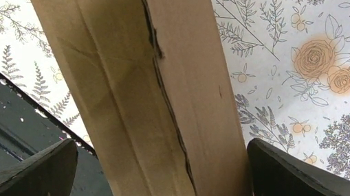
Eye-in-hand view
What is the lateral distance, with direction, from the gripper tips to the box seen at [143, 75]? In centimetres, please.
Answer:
left 0.5
